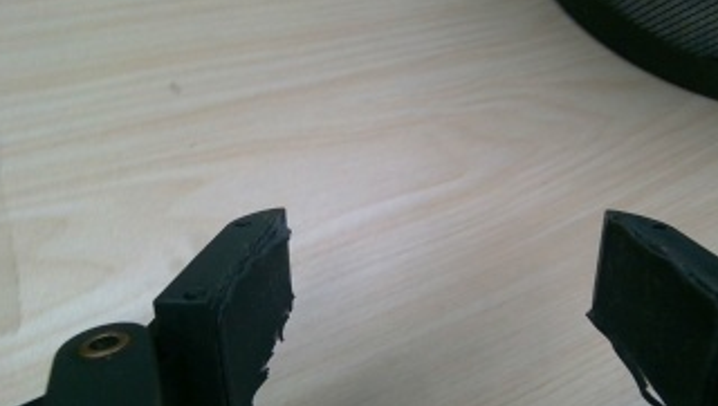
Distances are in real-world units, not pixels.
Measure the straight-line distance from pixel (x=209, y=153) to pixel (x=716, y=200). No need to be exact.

Just about 19 cm.

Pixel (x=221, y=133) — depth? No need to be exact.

That's 18 cm.

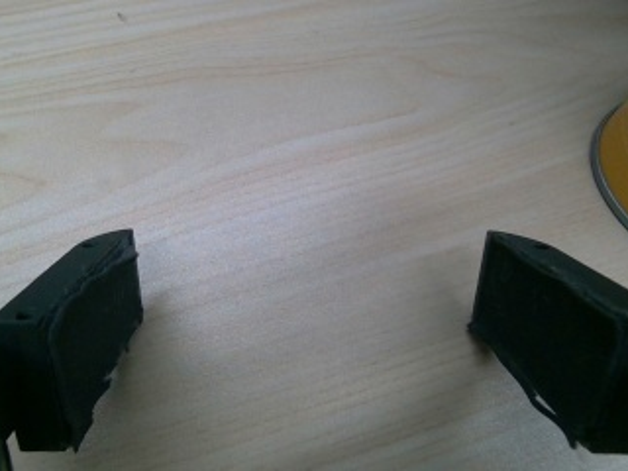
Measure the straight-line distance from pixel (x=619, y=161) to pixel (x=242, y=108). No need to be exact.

Just about 11 cm.

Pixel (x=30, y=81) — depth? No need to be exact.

That's 13 cm.

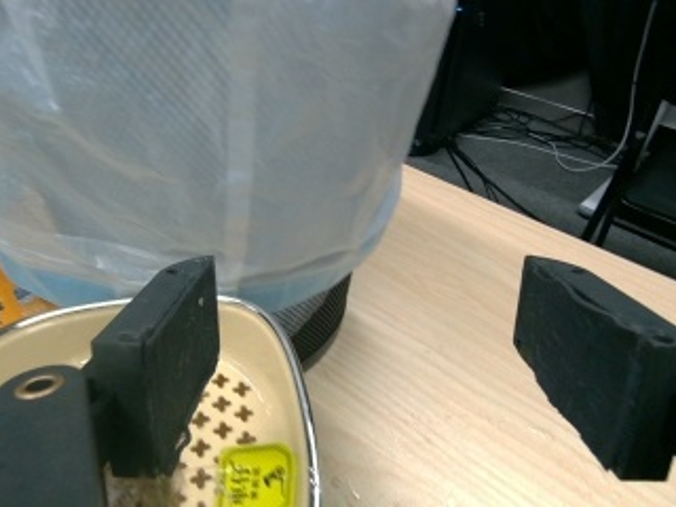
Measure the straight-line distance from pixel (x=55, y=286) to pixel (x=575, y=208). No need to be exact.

Just about 183 cm.

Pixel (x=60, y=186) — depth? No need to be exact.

That's 18 cm.

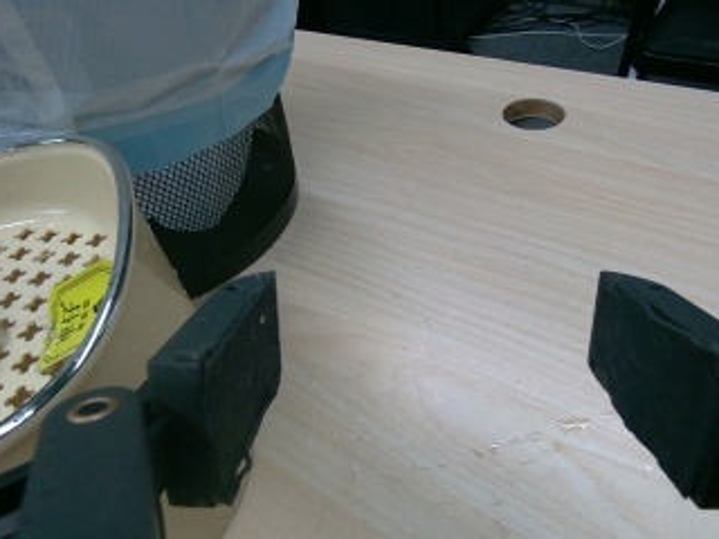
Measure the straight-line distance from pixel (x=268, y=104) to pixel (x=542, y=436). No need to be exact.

Just about 22 cm.

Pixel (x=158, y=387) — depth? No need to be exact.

That's 7 cm.

